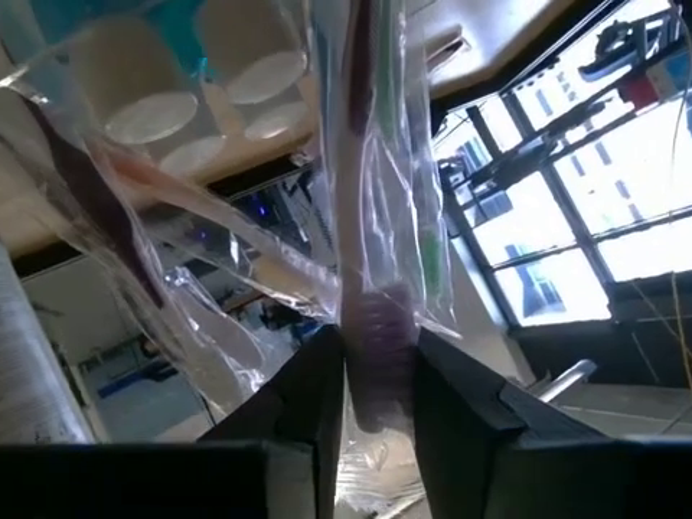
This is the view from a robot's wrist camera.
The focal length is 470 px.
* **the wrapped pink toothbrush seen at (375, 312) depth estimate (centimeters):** 9
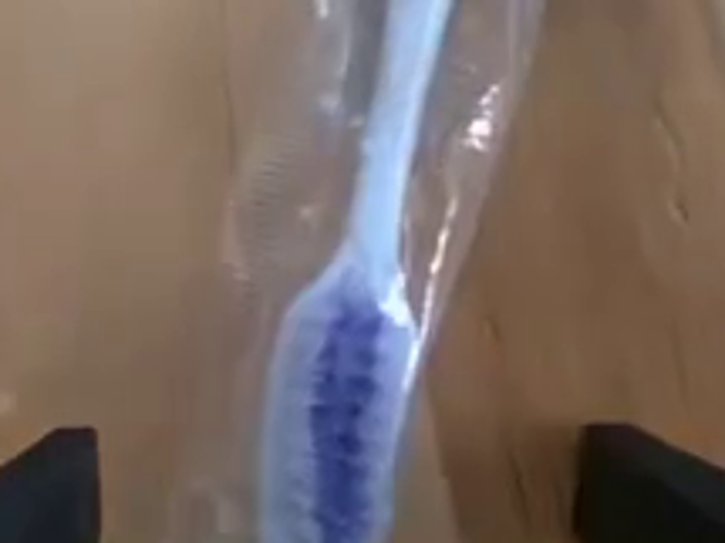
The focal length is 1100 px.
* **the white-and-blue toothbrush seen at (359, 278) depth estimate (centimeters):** 10
